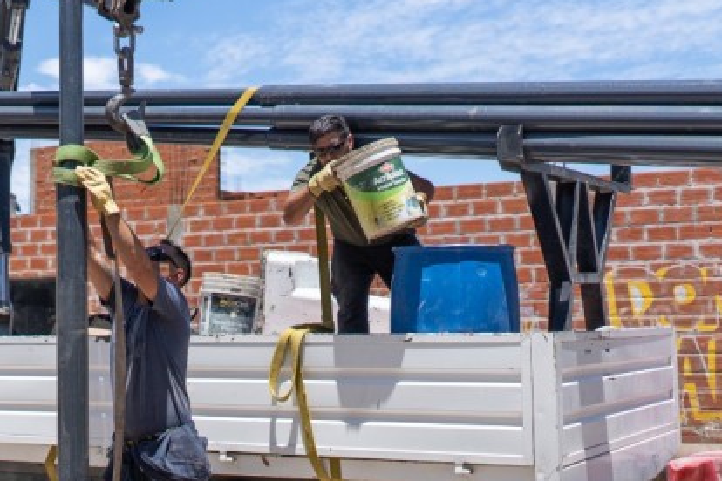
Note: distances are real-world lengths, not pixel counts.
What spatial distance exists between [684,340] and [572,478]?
24.9ft

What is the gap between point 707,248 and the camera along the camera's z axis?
1355 cm

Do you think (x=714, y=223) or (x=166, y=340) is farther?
(x=714, y=223)

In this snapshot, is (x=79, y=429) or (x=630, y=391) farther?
(x=630, y=391)

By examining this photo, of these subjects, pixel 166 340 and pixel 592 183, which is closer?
pixel 166 340

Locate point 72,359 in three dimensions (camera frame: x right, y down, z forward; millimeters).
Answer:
(-1036, 431, 4995)

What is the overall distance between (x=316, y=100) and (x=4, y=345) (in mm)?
2172

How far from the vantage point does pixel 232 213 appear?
50.3 feet

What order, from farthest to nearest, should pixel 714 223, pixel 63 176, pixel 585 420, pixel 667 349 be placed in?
1. pixel 714 223
2. pixel 667 349
3. pixel 585 420
4. pixel 63 176

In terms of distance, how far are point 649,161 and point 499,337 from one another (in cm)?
107

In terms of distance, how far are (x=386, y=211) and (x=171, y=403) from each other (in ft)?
5.14

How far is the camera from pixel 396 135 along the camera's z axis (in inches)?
283

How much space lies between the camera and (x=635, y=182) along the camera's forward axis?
13733mm

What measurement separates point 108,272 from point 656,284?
906 cm

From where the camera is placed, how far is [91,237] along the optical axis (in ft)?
18.0

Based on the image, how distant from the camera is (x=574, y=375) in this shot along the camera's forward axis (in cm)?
643

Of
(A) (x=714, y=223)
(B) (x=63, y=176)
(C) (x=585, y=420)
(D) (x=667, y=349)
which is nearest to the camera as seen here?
(B) (x=63, y=176)

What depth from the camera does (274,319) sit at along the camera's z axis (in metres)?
9.17

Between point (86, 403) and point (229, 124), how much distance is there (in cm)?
223

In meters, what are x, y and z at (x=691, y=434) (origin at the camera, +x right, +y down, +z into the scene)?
(3.02, 1.80, 13.52)

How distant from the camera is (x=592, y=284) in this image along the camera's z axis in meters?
7.63

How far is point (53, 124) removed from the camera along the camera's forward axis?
770cm

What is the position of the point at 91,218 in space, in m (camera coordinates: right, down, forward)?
(-1.05, -0.08, 5.41)
